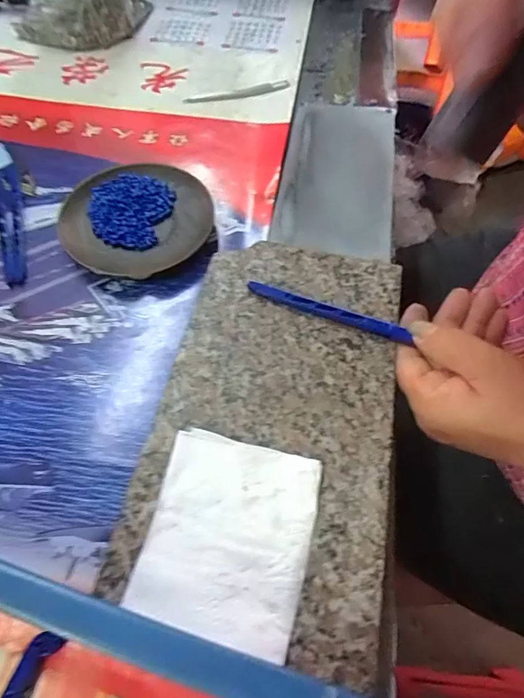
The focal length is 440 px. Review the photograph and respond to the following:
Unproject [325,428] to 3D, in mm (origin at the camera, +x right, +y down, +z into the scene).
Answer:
(36, 45, 245)

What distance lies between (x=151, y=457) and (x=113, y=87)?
392 mm

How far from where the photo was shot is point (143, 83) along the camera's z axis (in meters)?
0.447

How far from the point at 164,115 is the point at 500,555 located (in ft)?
1.564

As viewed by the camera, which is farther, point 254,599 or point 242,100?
point 242,100

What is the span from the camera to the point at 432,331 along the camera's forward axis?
257 mm

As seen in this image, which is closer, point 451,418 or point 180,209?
point 451,418

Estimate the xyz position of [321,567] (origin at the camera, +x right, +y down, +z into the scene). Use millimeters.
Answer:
(29, 105, 210)

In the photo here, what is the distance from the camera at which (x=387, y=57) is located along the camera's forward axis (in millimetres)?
467

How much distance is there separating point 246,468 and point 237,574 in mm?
49

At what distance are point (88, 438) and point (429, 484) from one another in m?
0.254

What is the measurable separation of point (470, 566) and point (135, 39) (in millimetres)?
610

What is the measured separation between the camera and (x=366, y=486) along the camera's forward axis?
0.754 ft

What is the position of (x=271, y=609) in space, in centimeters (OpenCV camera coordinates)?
(0.4, 12.0, 20.1)

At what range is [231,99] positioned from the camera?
433 mm

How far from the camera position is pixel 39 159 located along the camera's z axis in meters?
0.387

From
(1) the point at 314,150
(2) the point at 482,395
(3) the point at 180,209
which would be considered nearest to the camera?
(2) the point at 482,395

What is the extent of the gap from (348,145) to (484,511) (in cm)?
32.9

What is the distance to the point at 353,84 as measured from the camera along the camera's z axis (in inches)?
17.88

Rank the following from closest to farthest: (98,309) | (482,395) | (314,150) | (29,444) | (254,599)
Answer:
(254,599)
(482,395)
(29,444)
(98,309)
(314,150)

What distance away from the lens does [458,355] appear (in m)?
0.240

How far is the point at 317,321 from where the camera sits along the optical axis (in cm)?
28.0

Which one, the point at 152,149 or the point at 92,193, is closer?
the point at 92,193
